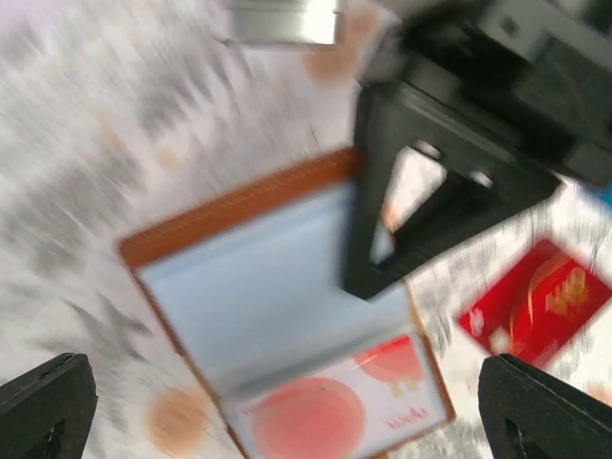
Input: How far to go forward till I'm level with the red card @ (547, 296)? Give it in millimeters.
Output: 141
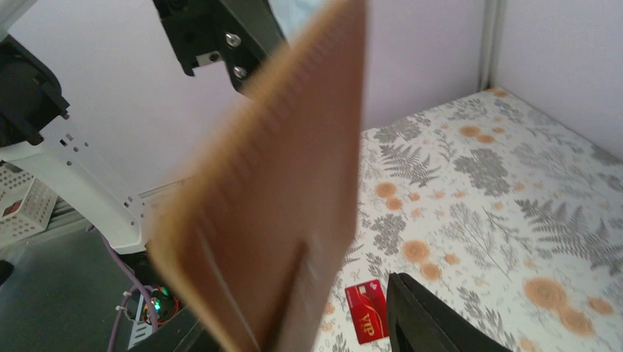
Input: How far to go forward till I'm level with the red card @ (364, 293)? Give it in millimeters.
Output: 282
